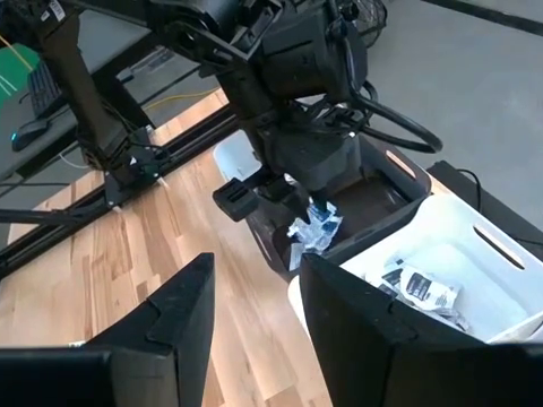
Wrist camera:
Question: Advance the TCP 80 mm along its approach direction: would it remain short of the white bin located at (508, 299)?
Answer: Yes

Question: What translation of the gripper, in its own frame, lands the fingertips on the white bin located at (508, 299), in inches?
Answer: 10.3 in right, then 6.1 in down, then 7.9 in forward

